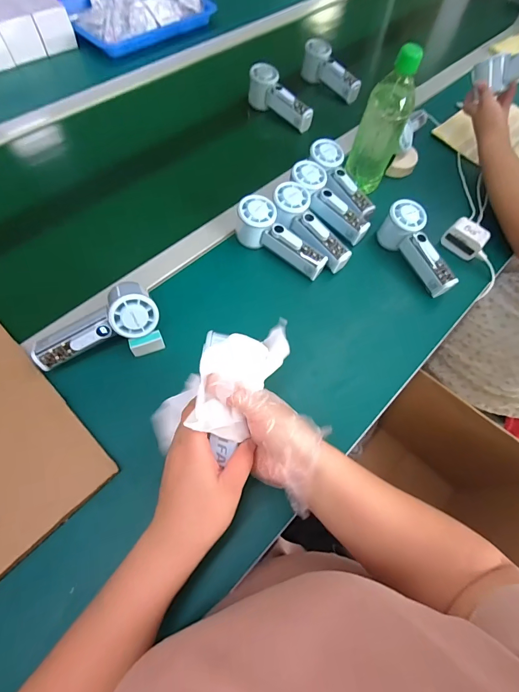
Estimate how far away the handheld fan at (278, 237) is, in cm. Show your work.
Edges: (239, 202), (313, 280)
Actual span ≈ 16.6 cm
Apparent span = √((313 − 239)² + (280 − 202)²) = 108 px
Focal length ≈ 340 px
Distance from the camera = focal length × actual span ÷ apparent span = 340 × 16.6 ÷ 108 = 52.3 cm
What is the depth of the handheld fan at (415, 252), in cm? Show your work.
Edges: (387, 213), (457, 283)
Actual span ≈ 15.8 cm
Apparent span = √((457 − 387)² + (283 − 213)²) = 99 px
Distance from the camera = focal length × actual span ÷ apparent span = 340 × 15.8 ÷ 99 = 54.3 cm
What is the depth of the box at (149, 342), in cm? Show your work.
Edges: (130, 350), (163, 338)
Actual span ≈ 4.6 cm
Apparent span = √((163 − 130)² + (350 − 338)²) = 35 px
Distance from the camera = focal length × actual span ÷ apparent span = 340 × 4.6 ÷ 35 = 44.7 cm
